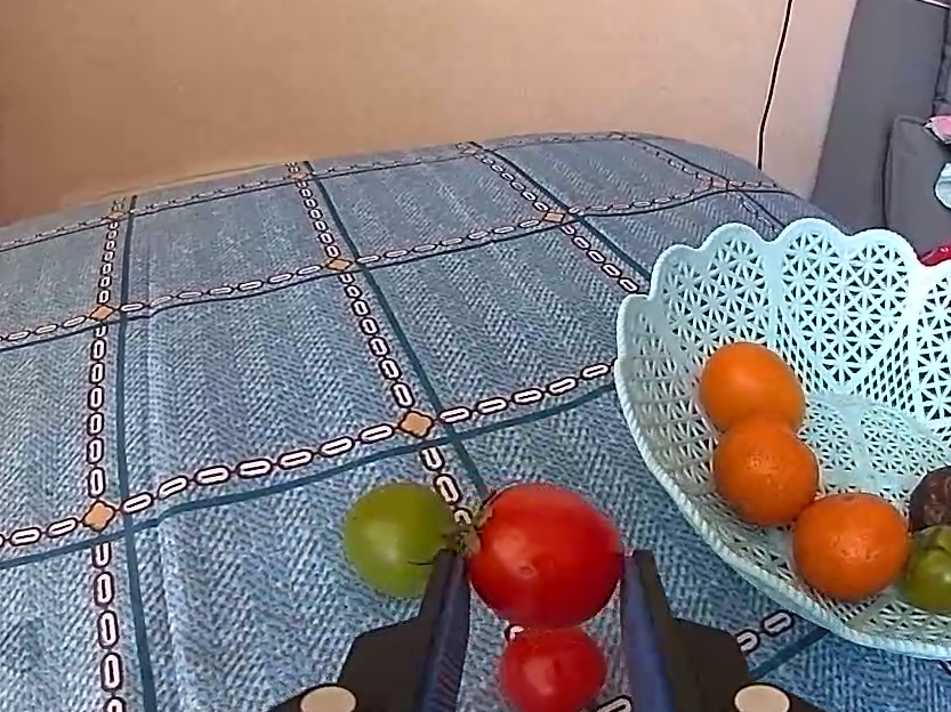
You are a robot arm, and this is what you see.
Q: If a visual-servo error is the red tomato at [543, 564]'s pixel position minus the green fruit at [397, 527]'s, does the x part of that error point right or left?
A: Right.
Q: After turning this image a quarter turn clockwise, is the red tomato at [543, 564] above or below the green fruit at [397, 527]?
A: Below.
